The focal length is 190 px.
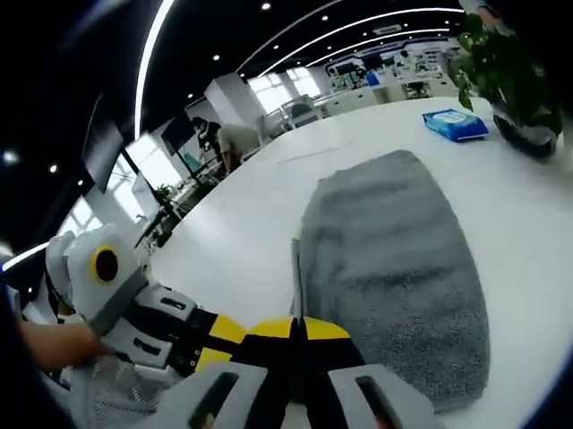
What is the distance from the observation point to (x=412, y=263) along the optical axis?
0.149m

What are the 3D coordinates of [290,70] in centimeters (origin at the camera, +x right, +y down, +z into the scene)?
(-15.8, -536.3, 471.0)

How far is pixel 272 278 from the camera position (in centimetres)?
23.9

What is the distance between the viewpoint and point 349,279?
0.552 ft

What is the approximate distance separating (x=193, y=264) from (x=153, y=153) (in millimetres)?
4499

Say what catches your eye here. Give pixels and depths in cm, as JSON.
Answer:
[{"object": "towel", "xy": [394, 259], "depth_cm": 16.2}]

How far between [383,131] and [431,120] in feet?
0.520

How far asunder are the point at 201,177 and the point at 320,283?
7.588 feet

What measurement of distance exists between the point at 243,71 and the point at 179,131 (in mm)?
3718

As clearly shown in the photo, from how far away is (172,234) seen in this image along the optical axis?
728mm

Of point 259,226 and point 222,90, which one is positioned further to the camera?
point 222,90

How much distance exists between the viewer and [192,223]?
658mm

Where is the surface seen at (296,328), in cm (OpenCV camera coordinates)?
(0.1, 5.7, 9.7)

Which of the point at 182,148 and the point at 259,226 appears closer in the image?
the point at 259,226

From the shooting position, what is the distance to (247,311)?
0.700 ft

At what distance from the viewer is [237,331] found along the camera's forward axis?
0.358 ft

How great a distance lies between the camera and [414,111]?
1.633 ft

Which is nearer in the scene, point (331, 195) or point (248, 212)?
point (331, 195)
